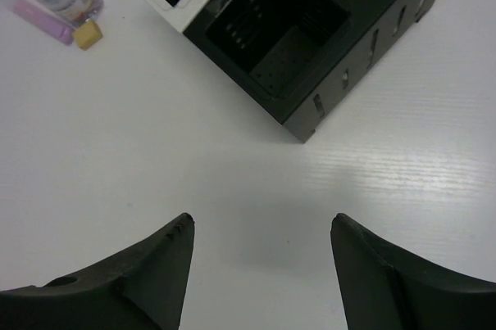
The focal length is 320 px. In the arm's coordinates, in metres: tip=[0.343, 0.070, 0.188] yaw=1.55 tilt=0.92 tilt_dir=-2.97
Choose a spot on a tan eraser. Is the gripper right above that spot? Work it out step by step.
Tan eraser: at (88, 33)
Where the gripper would land: (309, 202)
Offset right in the image ~ -0.271 m
Offset up in the image ~ 0.212 m
Image right, in the arm's axes = (cos(yaw), sin(yaw)) = (cos(1.55), sin(1.55)) = (0.021, 1.000)
Image up, in the arm's axes = (-sin(yaw), cos(yaw)) = (-1.000, 0.021)
Move = offset right * image right + offset up * image up = -0.271 * (0.021, 1.000) + 0.212 * (-1.000, 0.021) = (-0.218, -0.267) m
New position = tip + move = (0.343, 0.070) + (-0.218, -0.267) = (0.125, -0.197) m
Distance to move = sqrt((-0.218)**2 + (-0.267)**2) = 0.345 m
Lined up (within 0.02 m)? 0.345 >= 0.02, so no
